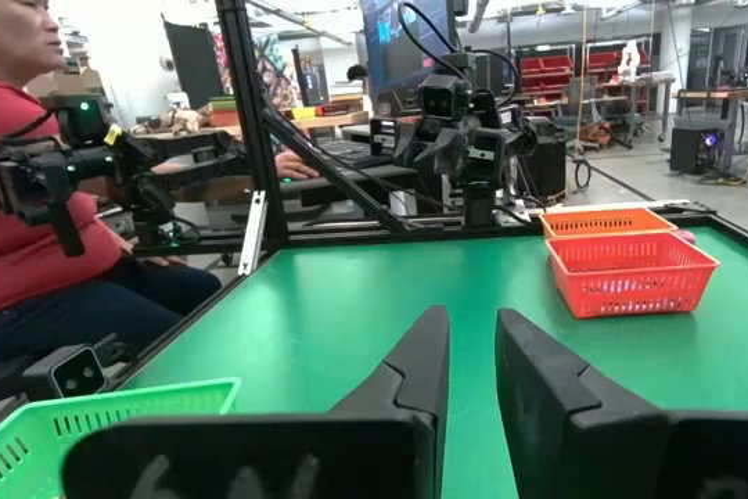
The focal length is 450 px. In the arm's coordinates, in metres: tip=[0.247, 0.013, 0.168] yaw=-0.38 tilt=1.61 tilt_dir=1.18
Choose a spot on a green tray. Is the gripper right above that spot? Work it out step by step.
Green tray: at (25, 448)
Going straight down, the gripper lands: below the image
Offset right in the image ≈ -0.303 m
Offset up in the image ≈ 0.152 m
Image right, in the arm's axes = (cos(yaw), sin(yaw)) = (cos(-0.38), sin(-0.38)) = (0.929, -0.371)
Image up, in the arm's axes = (-sin(yaw), cos(yaw)) = (0.371, 0.929)
Move = offset right × image right + offset up × image up = -0.303 × (0.929, -0.371) + 0.152 × (0.371, 0.929) = (-0.225, 0.254) m
Goal = tip + move = (0.247, 0.013) + (-0.225, 0.254) = (0.022, 0.267) m
Length of the move = √((-0.225)² + 0.254²) = 0.339 m
Lined up (within 0.02 m)? 0.339 ≥ 0.02, so no
